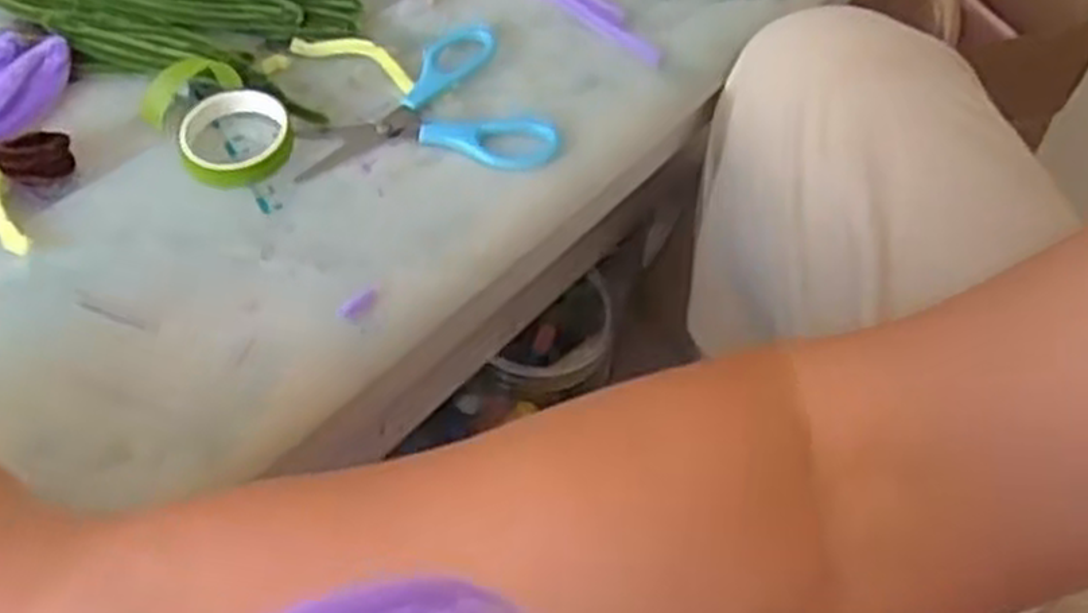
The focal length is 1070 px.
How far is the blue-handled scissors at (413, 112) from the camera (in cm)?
51.7
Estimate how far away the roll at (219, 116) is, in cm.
49.4
